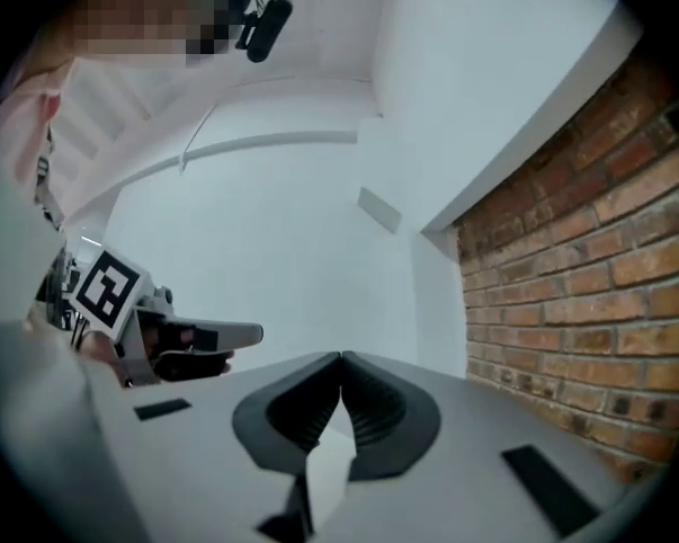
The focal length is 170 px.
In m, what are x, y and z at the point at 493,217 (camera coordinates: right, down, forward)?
(0.470, -0.159, 0.397)

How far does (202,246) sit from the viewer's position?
72.7cm

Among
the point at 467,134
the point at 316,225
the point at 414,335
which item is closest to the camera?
the point at 467,134

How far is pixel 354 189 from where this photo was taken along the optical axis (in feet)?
2.69

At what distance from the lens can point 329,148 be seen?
0.88m

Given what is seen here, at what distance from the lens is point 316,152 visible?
0.87 metres

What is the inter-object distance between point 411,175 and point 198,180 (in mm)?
1227

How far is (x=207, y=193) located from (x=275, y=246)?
0.59m

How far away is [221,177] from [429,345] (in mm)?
1349

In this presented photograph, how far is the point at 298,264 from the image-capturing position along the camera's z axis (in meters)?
0.73

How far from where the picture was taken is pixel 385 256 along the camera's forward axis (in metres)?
0.75

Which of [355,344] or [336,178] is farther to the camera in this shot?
[336,178]

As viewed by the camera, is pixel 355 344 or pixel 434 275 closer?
pixel 434 275

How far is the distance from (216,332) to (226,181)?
1050 mm

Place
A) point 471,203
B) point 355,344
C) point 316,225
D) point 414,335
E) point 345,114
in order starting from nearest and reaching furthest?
point 471,203 → point 414,335 → point 355,344 → point 316,225 → point 345,114

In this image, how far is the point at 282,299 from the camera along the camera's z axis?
692 mm

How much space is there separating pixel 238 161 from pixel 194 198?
35.3cm

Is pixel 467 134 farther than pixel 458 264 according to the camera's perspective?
No

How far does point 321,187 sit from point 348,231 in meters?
0.29

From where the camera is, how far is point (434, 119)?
1.309 ft

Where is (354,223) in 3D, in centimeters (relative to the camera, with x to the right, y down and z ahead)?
(6.9, -22.6, 77.9)

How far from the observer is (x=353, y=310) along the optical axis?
0.69m

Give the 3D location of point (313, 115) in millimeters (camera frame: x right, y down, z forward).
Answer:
(-174, -1044, 885)
